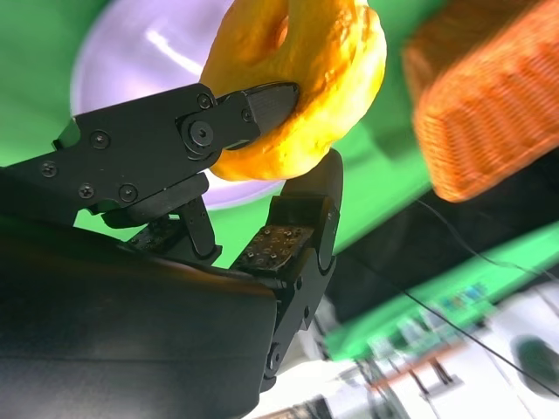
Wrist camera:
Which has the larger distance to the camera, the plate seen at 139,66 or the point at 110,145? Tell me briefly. the plate seen at 139,66
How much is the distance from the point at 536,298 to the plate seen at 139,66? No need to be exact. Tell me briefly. Just about 179 centimeters.
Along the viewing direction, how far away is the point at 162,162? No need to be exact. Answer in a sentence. It's roughly 8 centimeters from the lens.
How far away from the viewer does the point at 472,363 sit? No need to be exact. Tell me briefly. Somewhere near 151 centimeters.
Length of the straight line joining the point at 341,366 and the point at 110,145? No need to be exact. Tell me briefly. Close to 92 centimeters.
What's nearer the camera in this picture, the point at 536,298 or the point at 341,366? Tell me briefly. The point at 341,366.
